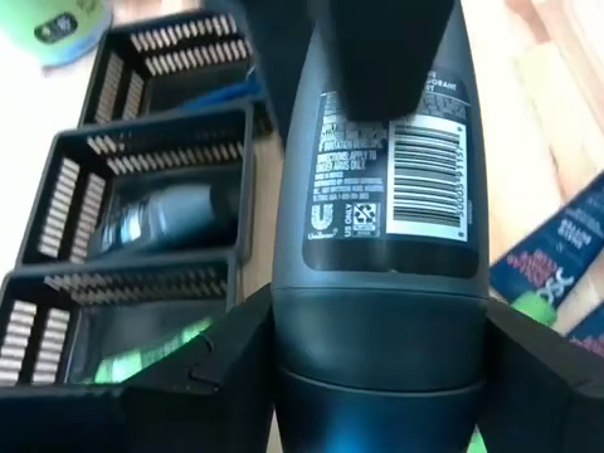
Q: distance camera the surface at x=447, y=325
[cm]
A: 7.1 centimeters.
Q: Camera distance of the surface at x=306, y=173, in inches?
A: 3.2 inches.
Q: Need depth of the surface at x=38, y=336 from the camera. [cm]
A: 28.9 centimeters.
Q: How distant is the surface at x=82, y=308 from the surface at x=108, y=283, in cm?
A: 5.0 centimeters.
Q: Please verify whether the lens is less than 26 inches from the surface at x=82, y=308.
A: Yes.
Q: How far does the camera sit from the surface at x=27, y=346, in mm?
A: 281 millimeters.
